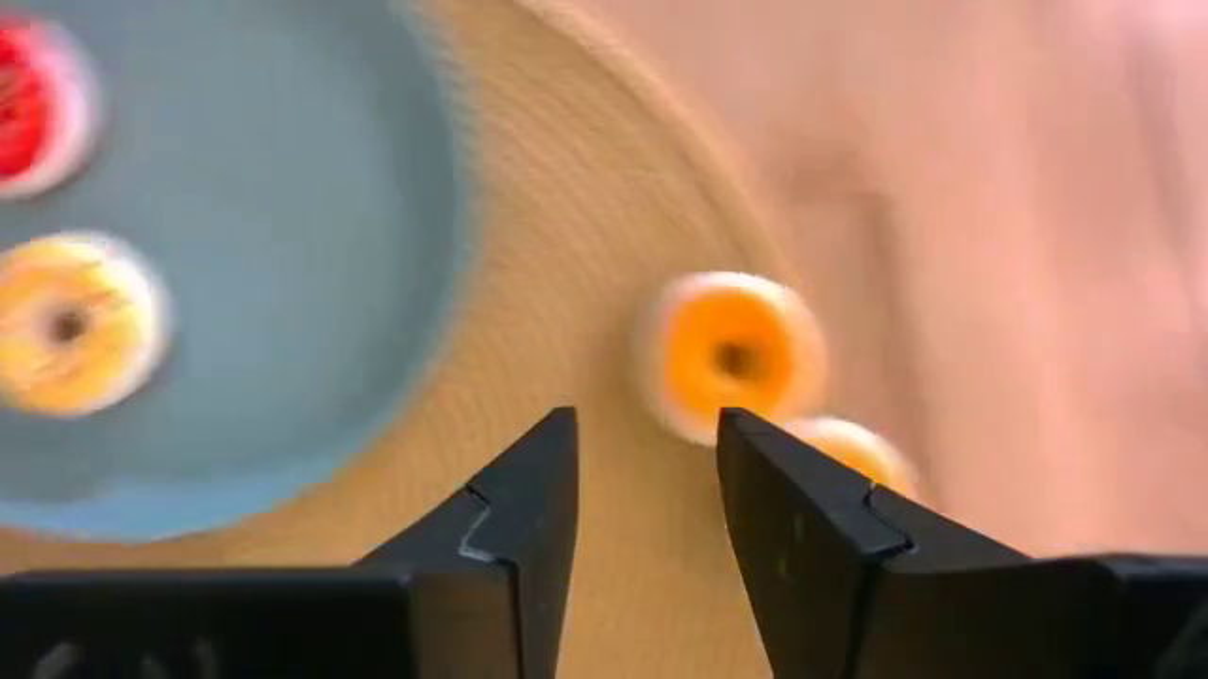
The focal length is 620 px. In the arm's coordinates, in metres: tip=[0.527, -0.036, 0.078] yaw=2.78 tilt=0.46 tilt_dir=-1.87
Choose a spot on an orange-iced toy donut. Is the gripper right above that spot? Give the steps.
Orange-iced toy donut: pixel (82, 291)
Spot straight below the gripper: (644, 423)
Offset right in the picture: about -0.156 m
Offset up in the picture: about 0.036 m
Picture right, in the arm's axes = (cos(yaw), sin(yaw)) = (cos(2.78), sin(2.78)) = (-0.935, 0.354)
Picture up, in the arm's axes = (-sin(yaw), cos(yaw)) = (-0.354, -0.935)
Move = offset right * picture right + offset up * picture up = -0.156 * (-0.935, 0.354) + 0.036 * (-0.354, -0.935) = (0.133, -0.089) m
New position = tip + move = (0.527, -0.036) + (0.133, -0.089) = (0.660, -0.125) m
Length of the move = sqrt(0.133^2 + (-0.089)^2) = 0.160 m
Lined up (within 0.02 m)? 0.160 >= 0.02, so no
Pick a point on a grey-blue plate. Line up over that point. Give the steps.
Grey-blue plate: pixel (274, 178)
Spot straight below the gripper: (644, 423)
Offset right in the picture: about -0.111 m
Offset up in the picture: about 0.073 m
Picture right, in the arm's axes = (cos(yaw), sin(yaw)) = (cos(2.78), sin(2.78)) = (-0.935, 0.354)
Picture up, in the arm's axes = (-sin(yaw), cos(yaw)) = (-0.354, -0.935)
Move = offset right * picture right + offset up * picture up = -0.111 * (-0.935, 0.354) + 0.073 * (-0.354, -0.935) = (0.078, -0.108) m
New position = tip + move = (0.527, -0.036) + (0.078, -0.108) = (0.605, -0.144) m
Length of the move = sqrt(0.078^2 + (-0.108)^2) = 0.133 m
Lined up already (within 0.02 m)? 0.133 >= 0.02, so no
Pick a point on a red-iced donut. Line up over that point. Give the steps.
Red-iced donut: pixel (48, 85)
Spot straight below the gripper: (644, 423)
Offset right in the picture: about -0.172 m
Offset up in the picture: about 0.096 m
Picture right, in the arm's axes = (cos(yaw), sin(yaw)) = (cos(2.78), sin(2.78)) = (-0.935, 0.354)
Picture up, in the arm's axes = (-sin(yaw), cos(yaw)) = (-0.354, -0.935)
Move = offset right * picture right + offset up * picture up = -0.172 * (-0.935, 0.354) + 0.096 * (-0.354, -0.935) = (0.127, -0.151) m
New position = tip + move = (0.527, -0.036) + (0.127, -0.151) = (0.654, -0.187) m
Length of the move = sqrt(0.127^2 + (-0.151)^2) = 0.197 m
Lined up already (within 0.02 m)? 0.197 >= 0.02, so no
